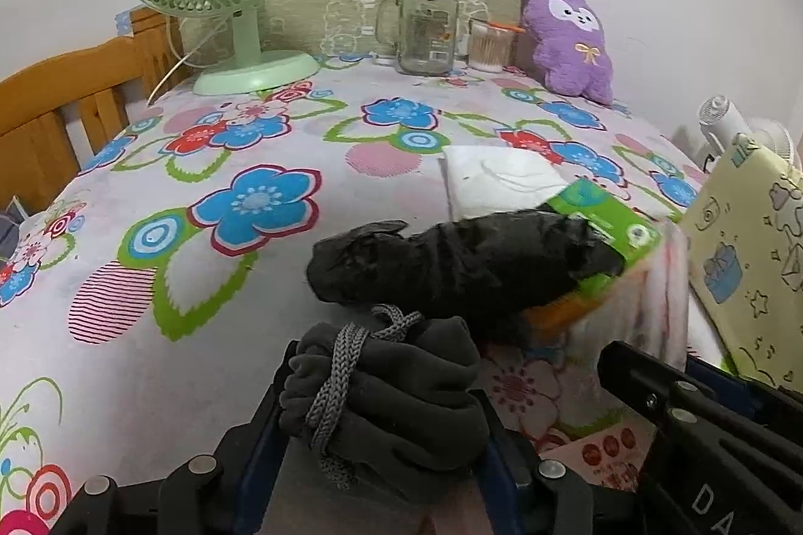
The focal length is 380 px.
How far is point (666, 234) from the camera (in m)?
0.125
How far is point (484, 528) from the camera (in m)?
0.096
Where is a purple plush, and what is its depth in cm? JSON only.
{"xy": [571, 59], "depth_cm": 38.9}
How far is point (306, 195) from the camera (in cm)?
22.0
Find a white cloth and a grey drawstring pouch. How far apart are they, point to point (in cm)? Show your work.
White cloth: at (486, 180), depth ~ 19.5 cm
Grey drawstring pouch: at (408, 430), depth ~ 9.0 cm
Difference in the image plane ~ 11.2 cm
Depth difference = 19.5 - 9.0 = 10.5 cm
Straight-line distance = sqrt(difference in the image plane**2 + depth difference**2) = sqrt(11.2**2 + 10.5**2) = 15.4 cm
